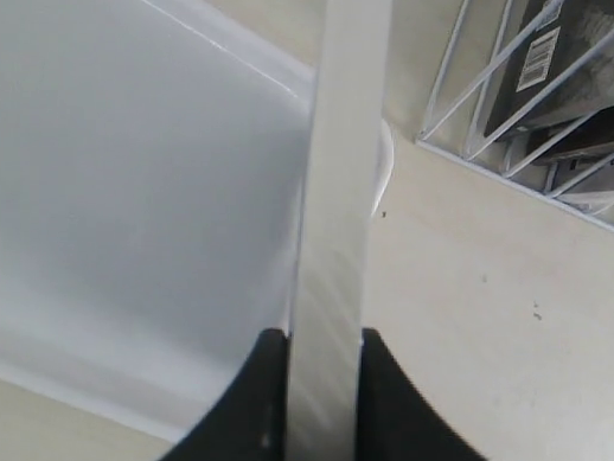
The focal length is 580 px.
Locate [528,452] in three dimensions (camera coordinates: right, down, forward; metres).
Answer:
(0.133, 0.133, 0.353)

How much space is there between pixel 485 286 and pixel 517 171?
0.240 feet

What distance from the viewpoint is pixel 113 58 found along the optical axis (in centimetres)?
28.6

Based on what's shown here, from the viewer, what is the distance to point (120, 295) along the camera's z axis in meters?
0.284

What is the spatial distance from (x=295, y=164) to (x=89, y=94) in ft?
0.349

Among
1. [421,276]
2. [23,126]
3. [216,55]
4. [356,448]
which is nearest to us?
[356,448]

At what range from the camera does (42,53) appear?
277 millimetres

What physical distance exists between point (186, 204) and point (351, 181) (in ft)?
0.688

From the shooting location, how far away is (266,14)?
1.020ft

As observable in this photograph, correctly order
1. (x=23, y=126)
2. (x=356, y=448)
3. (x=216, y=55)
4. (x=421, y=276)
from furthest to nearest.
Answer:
1. (x=421, y=276)
2. (x=216, y=55)
3. (x=23, y=126)
4. (x=356, y=448)

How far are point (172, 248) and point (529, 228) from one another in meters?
0.214

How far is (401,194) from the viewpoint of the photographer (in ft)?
1.090

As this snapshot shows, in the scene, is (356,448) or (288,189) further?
(288,189)

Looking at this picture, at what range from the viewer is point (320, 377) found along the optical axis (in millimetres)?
93

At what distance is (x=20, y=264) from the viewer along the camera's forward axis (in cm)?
27.2

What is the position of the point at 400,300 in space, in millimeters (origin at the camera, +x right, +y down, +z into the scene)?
(53, 40, 330)

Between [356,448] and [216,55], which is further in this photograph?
[216,55]

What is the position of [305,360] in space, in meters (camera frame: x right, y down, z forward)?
(0.000, 0.021, 0.093)

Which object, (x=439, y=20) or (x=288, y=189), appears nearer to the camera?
(x=288, y=189)

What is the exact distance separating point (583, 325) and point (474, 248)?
0.303 feet

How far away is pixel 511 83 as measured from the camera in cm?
33.6

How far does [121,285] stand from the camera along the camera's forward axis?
0.933ft

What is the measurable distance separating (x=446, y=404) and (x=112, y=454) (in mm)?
180
